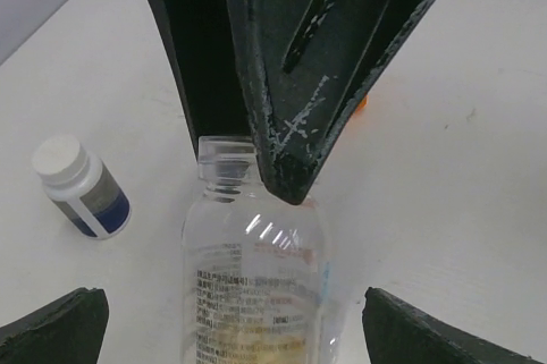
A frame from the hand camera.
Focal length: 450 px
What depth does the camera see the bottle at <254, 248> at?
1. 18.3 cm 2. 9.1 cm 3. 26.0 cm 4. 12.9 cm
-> 4.
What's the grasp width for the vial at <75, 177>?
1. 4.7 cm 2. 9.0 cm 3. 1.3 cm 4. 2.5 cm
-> 1.
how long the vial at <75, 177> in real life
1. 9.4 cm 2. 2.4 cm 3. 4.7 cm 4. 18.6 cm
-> 1.
